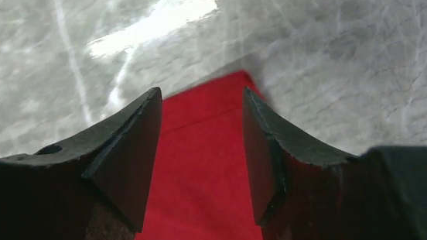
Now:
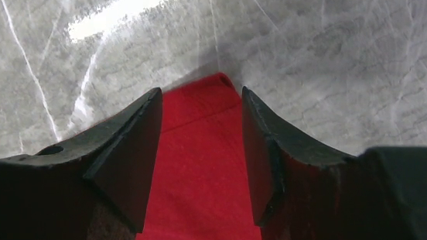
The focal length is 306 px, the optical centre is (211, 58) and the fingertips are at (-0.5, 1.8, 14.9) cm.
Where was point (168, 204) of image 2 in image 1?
[186, 197]
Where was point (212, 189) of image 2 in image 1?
[229, 183]
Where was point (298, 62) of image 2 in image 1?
[315, 64]
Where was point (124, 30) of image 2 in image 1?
[160, 30]
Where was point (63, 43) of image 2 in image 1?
[105, 40]
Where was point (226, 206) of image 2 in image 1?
[241, 201]
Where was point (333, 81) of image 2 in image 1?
[347, 84]
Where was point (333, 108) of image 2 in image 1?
[346, 109]
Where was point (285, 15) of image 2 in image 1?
[304, 20]
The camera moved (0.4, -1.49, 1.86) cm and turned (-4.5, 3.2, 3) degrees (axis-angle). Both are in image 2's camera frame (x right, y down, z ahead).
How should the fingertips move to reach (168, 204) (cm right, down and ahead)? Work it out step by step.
Match in image 1: (186, 197)
Lens distortion: small
With the camera's turn undone = (186, 197) rotated by (4.5, -3.2, -3) degrees = (176, 171)
Shift in y = 171 − 204 = -33 px
Pixels from centre = 171 − 58 = 113 px
Depth = (focal length × move down − pixels from centre × move ahead) / shift = (306 × (-1.49) − 113 × 1.86) / (-33) = (-455.94 − 210.18) / (-33) = -666.12 / (-33) = 20.2 cm
Right of the camera = (x − centre x) × depth / focal length = (168 − 211) × 20.2 / 306 = -2.8 cm
Down from the camera = (y − centre y) × depth / focal length = (204 − 58) × 20.2 / 306 = 9.6 cm
Offset = (right, down, depth) − fingertips = (-2.8, 9.6, 20.2) − (-0.5, 1.8, 14.9) = (-2.3, 7.8, 5.3) cm
Between the fingers? no
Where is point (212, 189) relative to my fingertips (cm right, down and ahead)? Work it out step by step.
Match in image 1: (229, 183)
Lens distortion: small
With the camera's turn undone = (229, 183) rotated by (4.5, -3.2, -3) degrees = (217, 155)
Shift in y = 155 − 189 = -34 px
Pixels from centre = 155 − 58 = 97 px
Depth = (focal length × move down − pixels from centre × move ahead) / shift = (306 × (-1.49) − 97 × 1.86) / (-34) = (-455.94 − 180.42) / (-34) = -636.36 / (-34) = 18.7 cm
Right of the camera = (x − centre x) × depth / focal length = (212 − 211) × 18.7 / 306 = 0.1 cm
Down from the camera = (y − centre y) × depth / focal length = (189 − 58) × 18.7 / 306 = 8.0 cm
Offset = (right, down, depth) − fingertips = (0.1, 8.0, 18.7) − (-0.5, 1.8, 14.9) = (0.6, 6.2, 3.8) cm
Between the fingers? no
